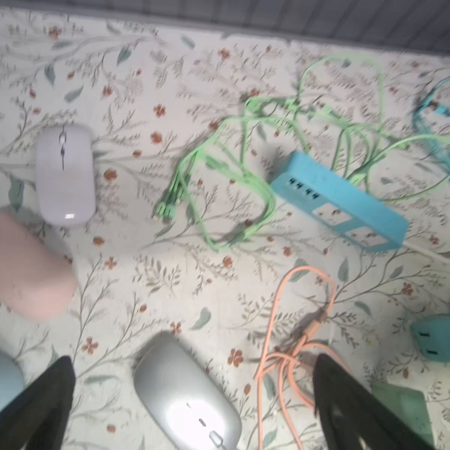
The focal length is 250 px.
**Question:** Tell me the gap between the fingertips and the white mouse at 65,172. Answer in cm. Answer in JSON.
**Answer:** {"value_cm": 23.3}

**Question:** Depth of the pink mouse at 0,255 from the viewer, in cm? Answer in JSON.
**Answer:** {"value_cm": 21.8}

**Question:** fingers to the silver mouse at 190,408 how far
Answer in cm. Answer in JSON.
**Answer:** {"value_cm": 16.2}

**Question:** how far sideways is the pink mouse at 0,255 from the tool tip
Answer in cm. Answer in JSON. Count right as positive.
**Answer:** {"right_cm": -16.5}

